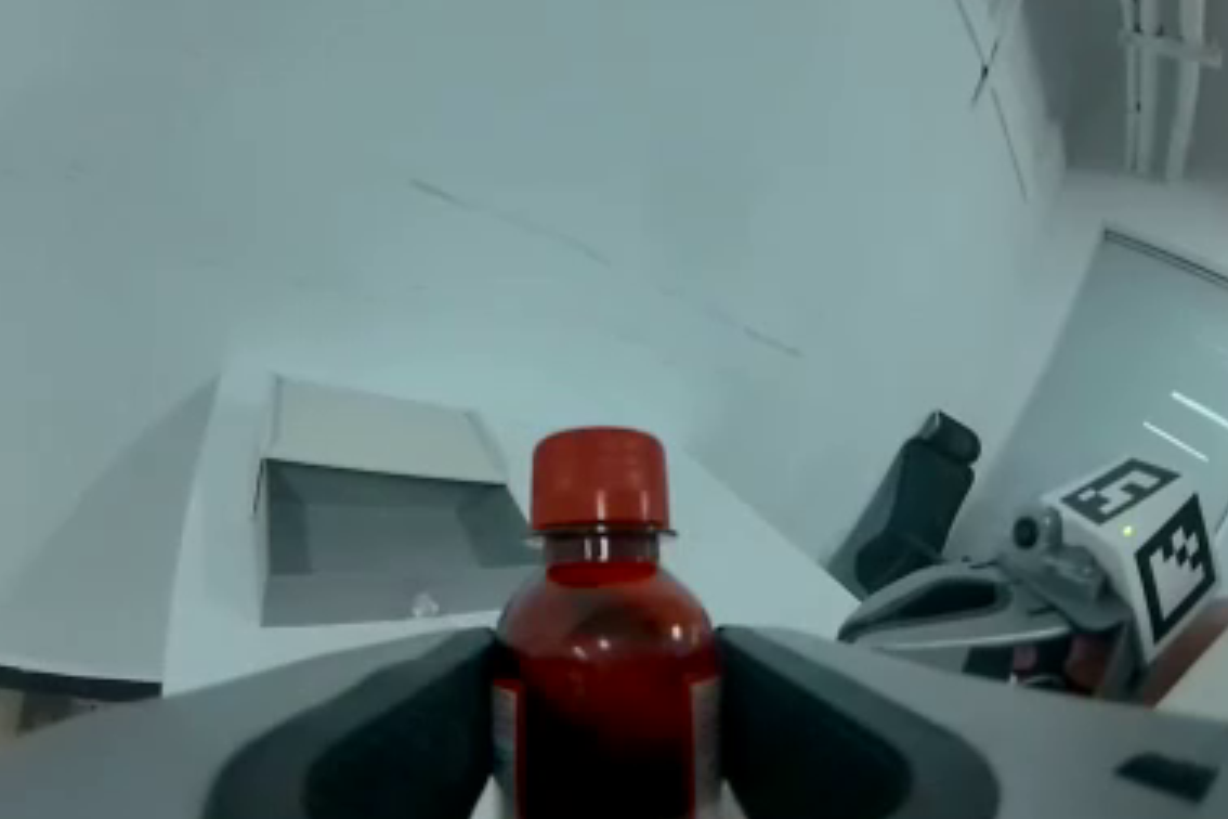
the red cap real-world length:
1.2 in
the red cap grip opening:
0.8 in
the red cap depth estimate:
4.3 in
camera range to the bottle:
3.6 in
